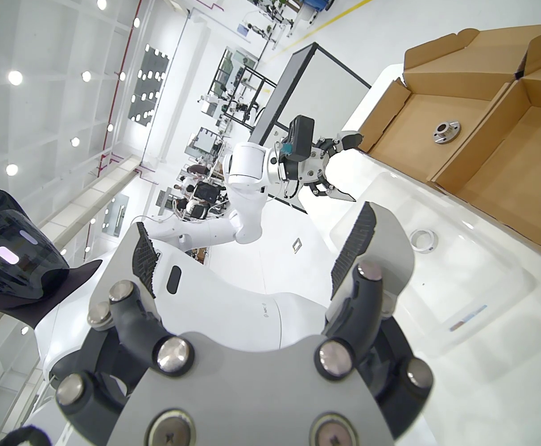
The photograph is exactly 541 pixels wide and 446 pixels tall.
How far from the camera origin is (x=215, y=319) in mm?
418

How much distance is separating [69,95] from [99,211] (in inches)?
100.40

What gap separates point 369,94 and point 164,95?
581.5 centimetres

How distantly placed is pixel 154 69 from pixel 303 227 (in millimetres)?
5302

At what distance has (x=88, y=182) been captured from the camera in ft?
16.279

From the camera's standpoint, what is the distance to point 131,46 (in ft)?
13.631

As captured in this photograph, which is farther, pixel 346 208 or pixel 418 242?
pixel 346 208

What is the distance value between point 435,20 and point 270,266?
3.025 metres

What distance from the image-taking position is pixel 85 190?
4.748 meters

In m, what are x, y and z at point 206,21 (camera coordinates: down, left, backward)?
(-4.701, 1.504, -4.478)

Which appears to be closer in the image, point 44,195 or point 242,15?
point 44,195

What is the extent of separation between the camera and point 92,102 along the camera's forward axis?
12.934ft

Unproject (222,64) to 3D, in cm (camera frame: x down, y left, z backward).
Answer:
(-385.7, 120.8, -487.6)

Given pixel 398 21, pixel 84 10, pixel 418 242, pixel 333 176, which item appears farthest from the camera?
pixel 84 10

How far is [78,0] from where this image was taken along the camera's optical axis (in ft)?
8.644

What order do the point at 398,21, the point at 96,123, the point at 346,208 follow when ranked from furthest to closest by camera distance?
1. the point at 96,123
2. the point at 398,21
3. the point at 346,208

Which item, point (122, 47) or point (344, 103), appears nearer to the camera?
point (344, 103)

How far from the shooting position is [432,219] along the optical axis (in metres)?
0.441

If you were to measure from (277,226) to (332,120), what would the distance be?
240.8cm

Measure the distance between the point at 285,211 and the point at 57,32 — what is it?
4.457 meters

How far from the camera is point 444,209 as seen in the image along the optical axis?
0.425m

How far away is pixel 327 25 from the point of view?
12.250ft

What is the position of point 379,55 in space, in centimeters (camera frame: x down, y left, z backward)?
(-168.0, -108.7, -204.1)
